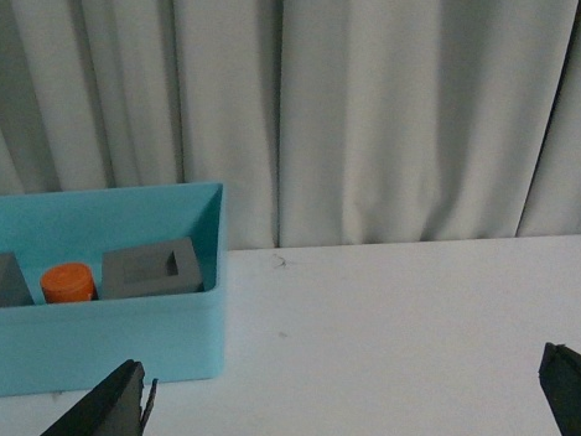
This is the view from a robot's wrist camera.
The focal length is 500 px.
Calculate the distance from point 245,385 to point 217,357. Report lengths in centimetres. 3.8 centimetres
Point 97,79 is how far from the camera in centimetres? 53.6 centimetres
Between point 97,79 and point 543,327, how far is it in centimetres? 54.0 centimetres
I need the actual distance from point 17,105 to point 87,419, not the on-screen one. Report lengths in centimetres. 58.0 centimetres
